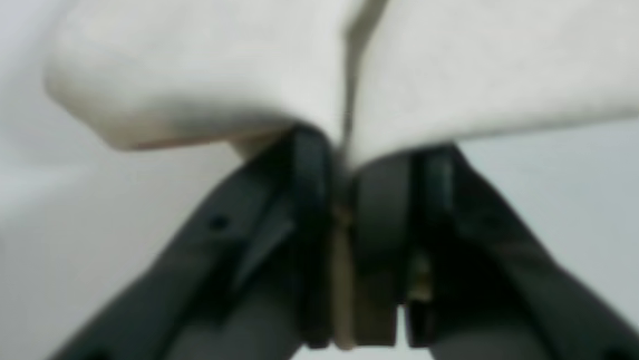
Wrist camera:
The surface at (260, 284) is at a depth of 85mm.
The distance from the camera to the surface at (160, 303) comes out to 72mm.
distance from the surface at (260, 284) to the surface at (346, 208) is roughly 22mm
